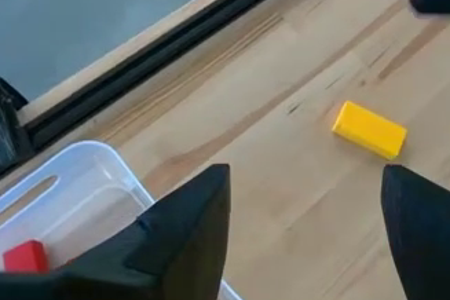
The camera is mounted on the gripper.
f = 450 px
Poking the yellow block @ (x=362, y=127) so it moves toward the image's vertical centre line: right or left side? Right
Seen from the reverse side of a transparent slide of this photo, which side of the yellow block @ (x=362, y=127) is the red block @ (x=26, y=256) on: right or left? Right
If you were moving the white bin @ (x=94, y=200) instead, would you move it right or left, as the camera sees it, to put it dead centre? Right
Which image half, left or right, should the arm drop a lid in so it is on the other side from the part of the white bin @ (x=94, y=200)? Right
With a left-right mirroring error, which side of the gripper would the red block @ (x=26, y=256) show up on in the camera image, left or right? Right
